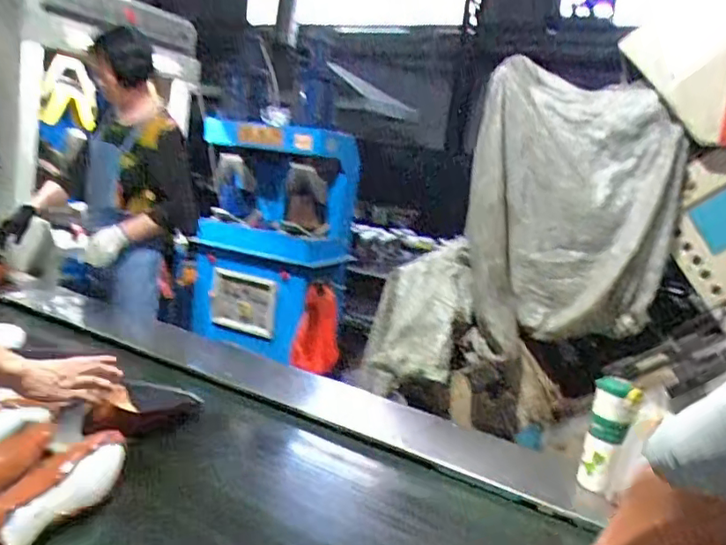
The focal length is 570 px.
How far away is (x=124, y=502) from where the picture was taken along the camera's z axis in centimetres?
87.2

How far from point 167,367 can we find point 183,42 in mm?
1433

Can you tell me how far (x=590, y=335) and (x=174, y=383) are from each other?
104.4 cm

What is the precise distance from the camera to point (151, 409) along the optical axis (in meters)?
1.18

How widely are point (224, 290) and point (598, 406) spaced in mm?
1877

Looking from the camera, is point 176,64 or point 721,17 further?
point 176,64

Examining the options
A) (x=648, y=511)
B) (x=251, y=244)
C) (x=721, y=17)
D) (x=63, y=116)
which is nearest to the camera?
(x=648, y=511)

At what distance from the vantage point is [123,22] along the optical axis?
201.0cm

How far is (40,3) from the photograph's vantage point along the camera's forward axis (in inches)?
81.97

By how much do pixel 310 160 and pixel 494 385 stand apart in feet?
4.38

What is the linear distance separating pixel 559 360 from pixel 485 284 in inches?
11.04

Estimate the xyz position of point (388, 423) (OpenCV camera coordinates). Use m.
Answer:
(0.063, 0.381, 1.440)

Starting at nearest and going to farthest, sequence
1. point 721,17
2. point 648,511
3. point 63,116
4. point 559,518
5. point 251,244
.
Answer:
point 648,511, point 559,518, point 721,17, point 63,116, point 251,244

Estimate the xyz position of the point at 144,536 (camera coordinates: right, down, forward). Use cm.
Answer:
(-32.8, 39.7, 86.0)

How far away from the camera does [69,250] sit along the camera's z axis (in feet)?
7.41

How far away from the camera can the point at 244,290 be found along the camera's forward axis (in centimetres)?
264.3

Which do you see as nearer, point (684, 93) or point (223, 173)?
point (684, 93)

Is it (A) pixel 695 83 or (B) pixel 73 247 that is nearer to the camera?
(A) pixel 695 83

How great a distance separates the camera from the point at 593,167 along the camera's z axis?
148.9 cm

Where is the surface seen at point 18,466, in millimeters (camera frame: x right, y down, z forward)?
(-503, 284, 835)

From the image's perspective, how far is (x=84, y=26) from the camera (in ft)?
7.02

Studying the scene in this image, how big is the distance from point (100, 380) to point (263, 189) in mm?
1709

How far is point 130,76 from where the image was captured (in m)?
2.60
